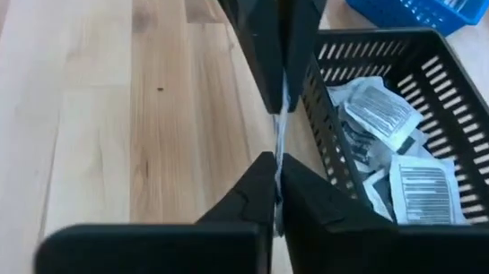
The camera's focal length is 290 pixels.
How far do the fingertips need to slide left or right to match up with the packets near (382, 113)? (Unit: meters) 0.083 meters right
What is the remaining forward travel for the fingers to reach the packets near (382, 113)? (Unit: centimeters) about 9.4 centimeters
